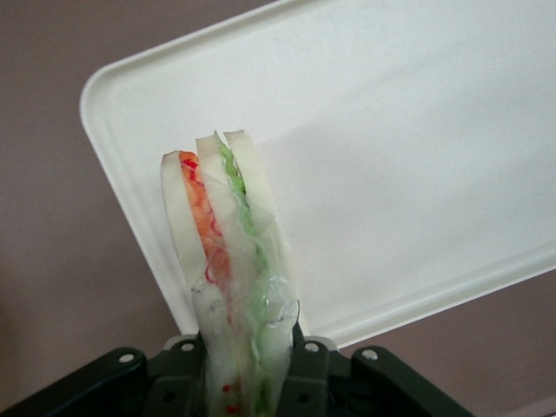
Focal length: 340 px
Measure the straight-line distance from the spot at pixel (418, 135) to the spot at pixel (162, 265). I need it in cm. 22.7
Find the depth of the spot at pixel (216, 81). I need it in cm. 24.6
How much more remote from the camera is the spot at pixel (497, 351) than the spot at pixel (418, 135)? I need it in cm. 4.4
Could you figure out which of the spot at pixel (18, 268) and the spot at pixel (248, 289) is farther away? spot at pixel (18, 268)
